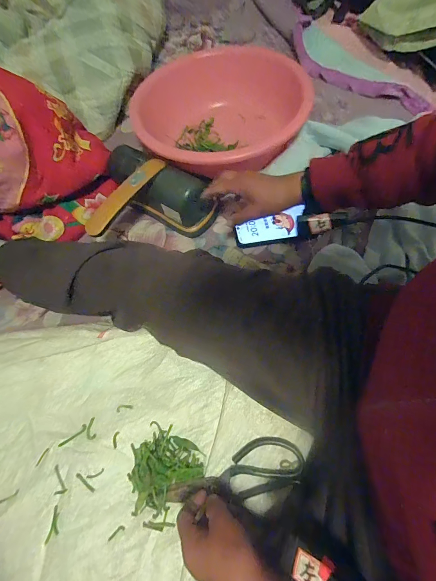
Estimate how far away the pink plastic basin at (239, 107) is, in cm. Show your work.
Opposite edges: (128, 108), (313, 108)
Physical size across the line of sight ≈ 37.1 cm
Apparent size = 313 − 128 = 185 px
Focal length ≈ 290 px
Distance from the camera = focal length × physical size ÷ apparent size = 290 × 37.1 ÷ 185 = 58.2 cm
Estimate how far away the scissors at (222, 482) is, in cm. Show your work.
Opposite edges: (166, 499), (302, 454)
Physical size across the line of sight ≈ 18.9 cm
Apparent size = √((302 − 166)² + (499 − 454)²) = 143 px
Distance from the camera = focal length × physical size ÷ apparent size = 290 × 18.9 ÷ 143 = 38.3 cm
